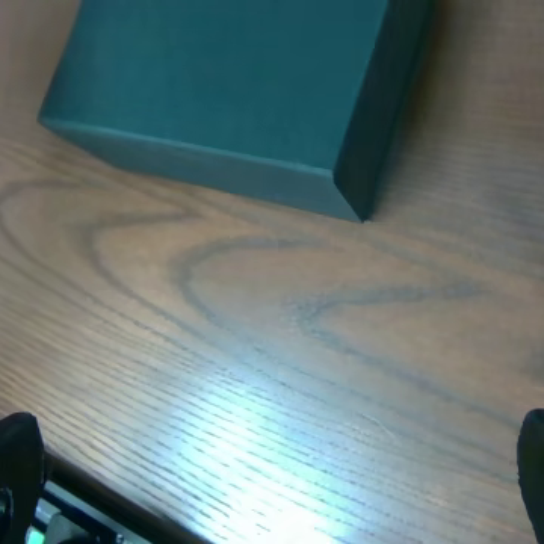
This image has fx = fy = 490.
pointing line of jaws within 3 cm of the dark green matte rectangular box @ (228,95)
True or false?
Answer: False
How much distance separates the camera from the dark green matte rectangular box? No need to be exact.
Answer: About 25 cm
